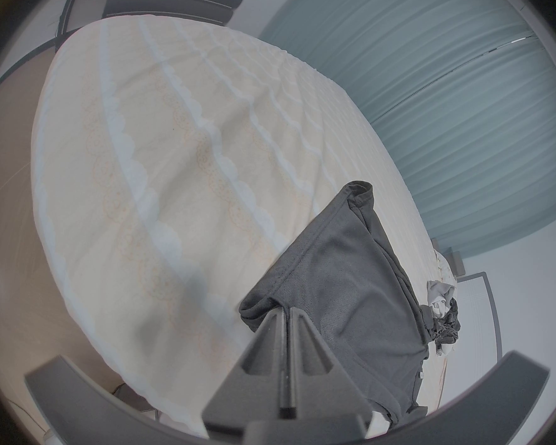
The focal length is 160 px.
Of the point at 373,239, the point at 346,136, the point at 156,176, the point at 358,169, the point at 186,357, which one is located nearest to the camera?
the point at 186,357

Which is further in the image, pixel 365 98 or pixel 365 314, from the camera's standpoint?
pixel 365 98

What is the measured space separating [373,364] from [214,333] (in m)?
0.212

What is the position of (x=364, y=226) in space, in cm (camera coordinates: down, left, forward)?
(0.6, -12.6, 22.0)

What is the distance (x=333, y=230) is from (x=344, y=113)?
577mm

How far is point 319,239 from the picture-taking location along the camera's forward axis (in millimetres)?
164

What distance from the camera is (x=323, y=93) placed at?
0.472 metres

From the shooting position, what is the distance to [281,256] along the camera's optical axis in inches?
5.33

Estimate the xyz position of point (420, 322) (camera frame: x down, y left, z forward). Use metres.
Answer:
(0.250, -0.357, 0.278)

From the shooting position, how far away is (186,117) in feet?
0.412

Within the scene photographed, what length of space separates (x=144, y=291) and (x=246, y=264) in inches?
2.78

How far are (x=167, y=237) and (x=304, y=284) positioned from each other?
0.359 ft

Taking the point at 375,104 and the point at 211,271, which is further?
the point at 375,104

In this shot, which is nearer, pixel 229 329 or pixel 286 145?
pixel 229 329

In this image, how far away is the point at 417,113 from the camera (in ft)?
3.002

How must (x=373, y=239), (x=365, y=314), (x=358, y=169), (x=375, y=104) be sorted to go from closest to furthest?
(x=365, y=314), (x=373, y=239), (x=358, y=169), (x=375, y=104)

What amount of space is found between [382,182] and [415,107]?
1.229 m

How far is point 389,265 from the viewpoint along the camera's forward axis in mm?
233

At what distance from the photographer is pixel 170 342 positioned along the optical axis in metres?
0.072

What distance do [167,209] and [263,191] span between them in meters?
0.085

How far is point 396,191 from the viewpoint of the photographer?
1.917ft

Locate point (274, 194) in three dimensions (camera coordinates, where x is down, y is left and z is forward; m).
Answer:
(-0.028, 0.004, 0.162)

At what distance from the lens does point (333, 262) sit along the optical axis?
169mm
